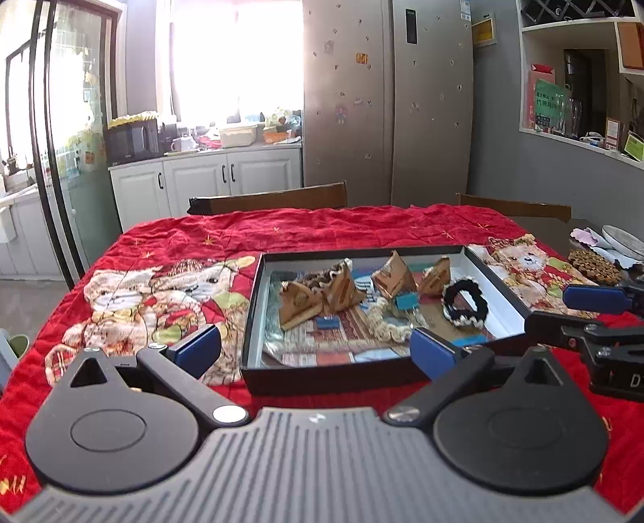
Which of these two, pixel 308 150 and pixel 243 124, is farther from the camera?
pixel 243 124

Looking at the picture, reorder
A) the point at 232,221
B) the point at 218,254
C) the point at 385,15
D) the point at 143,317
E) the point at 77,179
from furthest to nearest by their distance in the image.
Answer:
the point at 77,179 > the point at 385,15 > the point at 232,221 > the point at 218,254 > the point at 143,317

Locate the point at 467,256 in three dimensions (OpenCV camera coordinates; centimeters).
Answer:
(23.7, 0.0, 43.9)

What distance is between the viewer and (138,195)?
5.848 feet

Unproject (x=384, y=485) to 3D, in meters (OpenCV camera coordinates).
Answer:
(0.011, 0.040, 0.040)

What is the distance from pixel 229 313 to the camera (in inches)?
14.50

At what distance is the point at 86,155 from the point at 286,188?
1.50m

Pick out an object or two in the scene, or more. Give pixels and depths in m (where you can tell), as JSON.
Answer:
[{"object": "worktop", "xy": [322, 229], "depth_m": 0.591}, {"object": "black tray", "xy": [258, 298]}]

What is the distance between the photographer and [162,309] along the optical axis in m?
0.37

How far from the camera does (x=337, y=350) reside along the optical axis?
1.002 ft

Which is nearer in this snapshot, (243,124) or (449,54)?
(449,54)

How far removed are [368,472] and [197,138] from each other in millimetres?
2132

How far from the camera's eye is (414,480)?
40 mm

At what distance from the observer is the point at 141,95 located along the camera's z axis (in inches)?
70.80

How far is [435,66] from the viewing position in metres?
1.24

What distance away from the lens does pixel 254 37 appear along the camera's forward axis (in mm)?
1780

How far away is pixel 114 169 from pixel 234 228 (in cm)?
173.3

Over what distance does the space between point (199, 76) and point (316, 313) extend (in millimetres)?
2318
